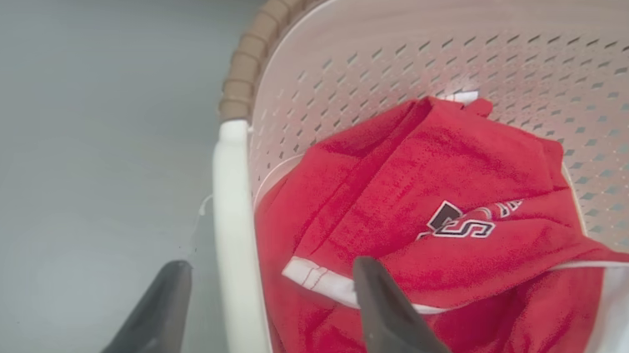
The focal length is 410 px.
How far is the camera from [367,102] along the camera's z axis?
23.5cm

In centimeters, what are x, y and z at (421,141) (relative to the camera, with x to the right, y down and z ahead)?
(5.3, -1.7, 21.2)

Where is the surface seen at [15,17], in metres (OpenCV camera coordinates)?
(-0.191, -0.102, 0.260)

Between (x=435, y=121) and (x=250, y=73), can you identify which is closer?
(x=250, y=73)

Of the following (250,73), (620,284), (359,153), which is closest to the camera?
(250,73)

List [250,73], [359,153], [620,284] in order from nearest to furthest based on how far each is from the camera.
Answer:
[250,73]
[620,284]
[359,153]

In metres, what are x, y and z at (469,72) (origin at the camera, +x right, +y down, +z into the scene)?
(0.083, -0.055, 0.238)

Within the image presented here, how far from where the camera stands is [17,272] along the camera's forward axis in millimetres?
221

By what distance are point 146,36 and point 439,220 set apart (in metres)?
0.22

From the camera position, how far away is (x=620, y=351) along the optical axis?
16.0 cm

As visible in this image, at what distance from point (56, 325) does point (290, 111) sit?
0.604 ft

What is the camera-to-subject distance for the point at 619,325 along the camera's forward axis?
6.51 inches

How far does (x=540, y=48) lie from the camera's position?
0.23m

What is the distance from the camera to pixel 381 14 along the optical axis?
0.542 feet

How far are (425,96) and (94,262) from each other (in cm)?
21.2

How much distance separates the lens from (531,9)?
0.19m

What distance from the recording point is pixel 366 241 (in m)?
0.21

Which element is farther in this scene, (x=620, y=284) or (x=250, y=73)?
(x=620, y=284)

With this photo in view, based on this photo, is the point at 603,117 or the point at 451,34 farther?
the point at 603,117

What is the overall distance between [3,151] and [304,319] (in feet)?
0.68

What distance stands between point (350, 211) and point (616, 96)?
180 millimetres

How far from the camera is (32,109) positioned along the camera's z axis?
0.25m

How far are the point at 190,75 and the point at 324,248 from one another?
0.15 m
